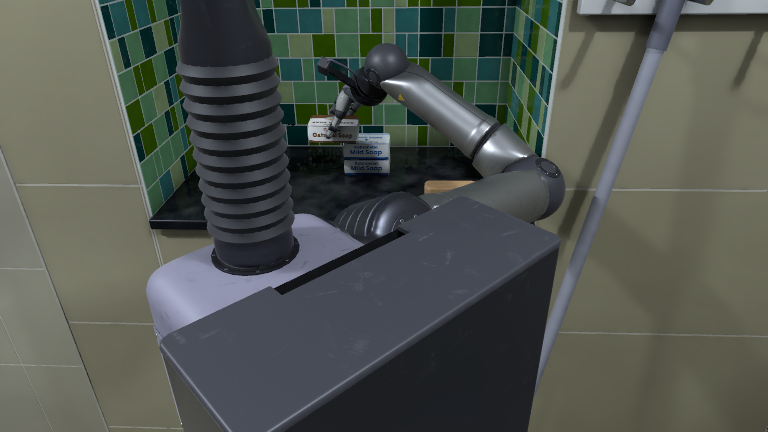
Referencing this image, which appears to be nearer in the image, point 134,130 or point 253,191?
point 253,191

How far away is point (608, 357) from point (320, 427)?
93.7 centimetres

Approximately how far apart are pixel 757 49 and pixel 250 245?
761 millimetres

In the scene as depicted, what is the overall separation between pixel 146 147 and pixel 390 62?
0.44 m

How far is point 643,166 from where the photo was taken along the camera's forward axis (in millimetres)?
837

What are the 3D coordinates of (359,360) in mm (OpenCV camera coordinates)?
(-11, 67, 245)

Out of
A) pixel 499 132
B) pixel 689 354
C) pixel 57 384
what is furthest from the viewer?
pixel 57 384

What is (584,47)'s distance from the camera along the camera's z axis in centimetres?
75.4

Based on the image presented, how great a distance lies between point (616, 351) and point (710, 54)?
55.8cm

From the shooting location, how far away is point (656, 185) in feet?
2.79

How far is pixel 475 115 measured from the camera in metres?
0.77

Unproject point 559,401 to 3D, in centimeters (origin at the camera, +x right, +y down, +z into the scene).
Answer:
(36.1, 38.1, 109.2)

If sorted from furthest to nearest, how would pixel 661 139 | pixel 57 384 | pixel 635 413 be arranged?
pixel 57 384
pixel 635 413
pixel 661 139

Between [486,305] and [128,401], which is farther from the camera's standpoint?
[128,401]

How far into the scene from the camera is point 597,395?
1.08 meters

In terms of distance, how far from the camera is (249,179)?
36.3cm

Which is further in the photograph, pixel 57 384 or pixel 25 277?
pixel 57 384

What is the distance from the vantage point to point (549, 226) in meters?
0.90

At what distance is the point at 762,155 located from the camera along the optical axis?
0.82m

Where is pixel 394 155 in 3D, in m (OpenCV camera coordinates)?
(0.023, -0.131, 1.153)

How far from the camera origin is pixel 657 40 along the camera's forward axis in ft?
2.28

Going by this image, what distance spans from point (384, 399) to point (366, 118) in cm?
96.2

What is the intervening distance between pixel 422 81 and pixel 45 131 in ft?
2.00
